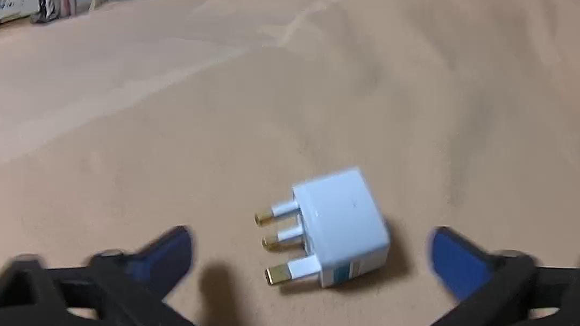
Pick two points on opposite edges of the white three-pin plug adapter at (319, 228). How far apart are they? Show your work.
Actual size ≈ 4.3 cm
Endpoints: (306, 181), (336, 285)
Size in pixels = sqrt((336 - 306)^2 + (285 - 181)^2) = 108 px
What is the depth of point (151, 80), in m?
0.336
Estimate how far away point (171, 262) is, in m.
0.106
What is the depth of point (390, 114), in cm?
28.2
